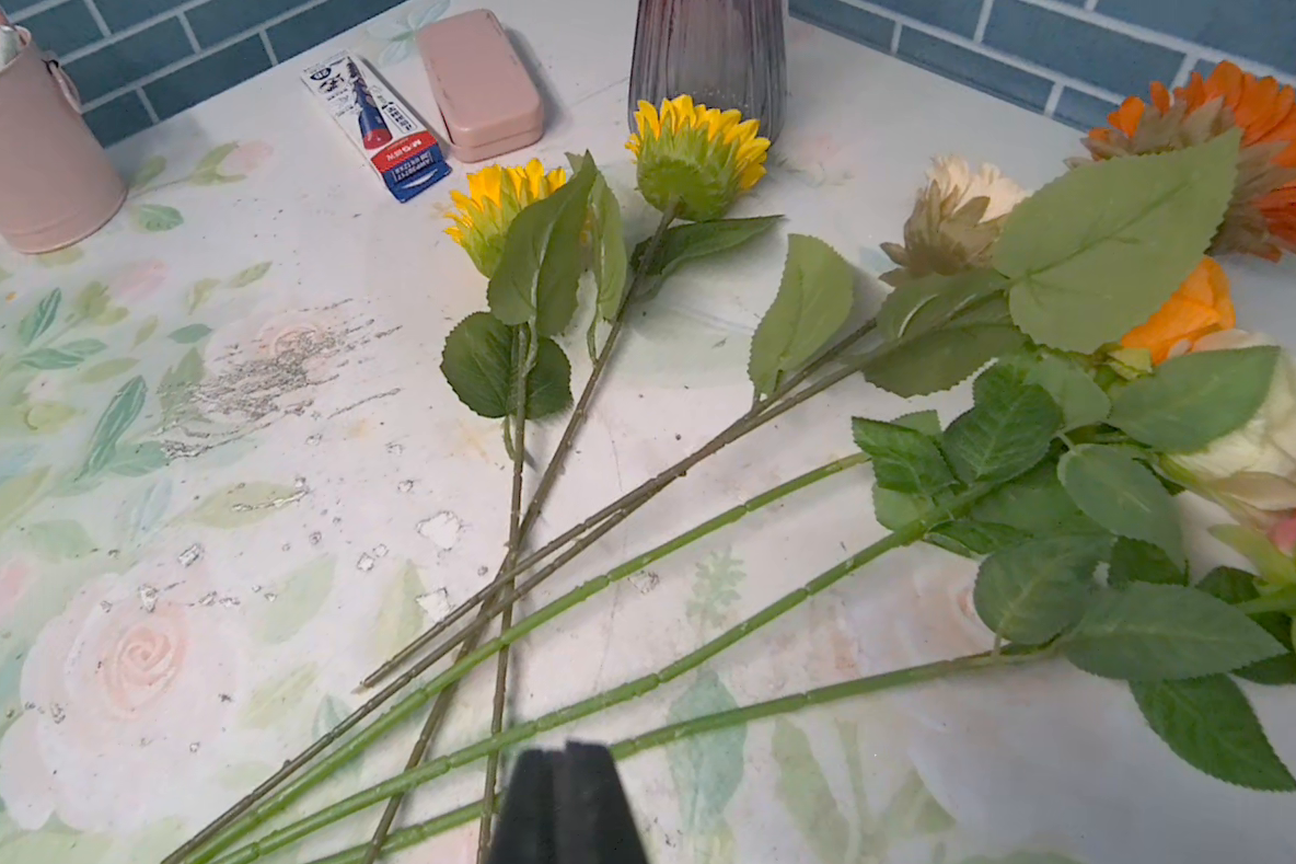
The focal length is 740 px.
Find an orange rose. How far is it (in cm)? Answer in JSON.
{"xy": [1195, 314], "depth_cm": 31.7}
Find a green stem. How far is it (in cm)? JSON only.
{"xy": [589, 588], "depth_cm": 31.7}
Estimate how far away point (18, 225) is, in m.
0.52
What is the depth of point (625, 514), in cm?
33.2
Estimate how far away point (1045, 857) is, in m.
0.25
